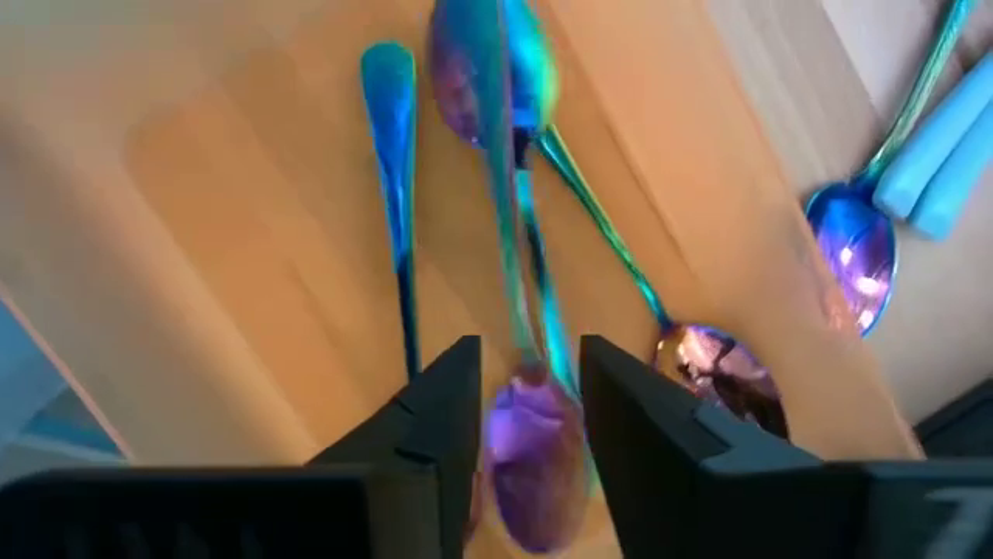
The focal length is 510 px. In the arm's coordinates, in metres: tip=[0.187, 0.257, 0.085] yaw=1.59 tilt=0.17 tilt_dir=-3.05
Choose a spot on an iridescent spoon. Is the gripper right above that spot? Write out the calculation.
Iridescent spoon: pixel (522, 336)
Where the gripper would land: (525, 286)
Offset right in the picture ~ -0.001 m
Offset up in the picture ~ -0.019 m
Picture right, in the arm's axes = (cos(yaw), sin(yaw)) = (cos(1.59), sin(1.59)) = (-0.019, 1.000)
Picture up, in the arm's axes = (-sin(yaw), cos(yaw)) = (-1.000, -0.019)
Move = offset right * picture right + offset up * picture up = -0.001 * (-0.019, 1.000) + (-0.019) * (-1.000, -0.019) = (0.019, -0.001) m
New position = tip + move = (0.187, 0.257) + (0.019, -0.001) = (0.206, 0.256) m
Length of the move = sqrt(0.019**2 + (-0.001)**2) = 0.019 m
Lined up (within 0.02 m)? 0.019 < 0.02, so yes
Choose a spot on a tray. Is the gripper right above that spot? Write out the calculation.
Tray: pixel (217, 247)
Where the gripper would land: (525, 286)
Offset right in the picture ~ -0.117 m
Offset up in the picture ~ 0.015 m
Picture right, in the arm's axes = (cos(yaw), sin(yaw)) = (cos(1.59), sin(1.59)) = (-0.019, 1.000)
Picture up, in the arm's axes = (-sin(yaw), cos(yaw)) = (-1.000, -0.019)
Move = offset right * picture right + offset up * picture up = -0.117 * (-0.019, 1.000) + 0.015 * (-1.000, -0.019) = (-0.013, -0.117) m
New position = tip + move = (0.187, 0.257) + (-0.013, -0.117) = (0.174, 0.140) m
Length of the move = sqrt((-0.013)**2 + (-0.117)**2) = 0.118 m
Lined up (within 0.02 m)? 0.118 >= 0.02, so no
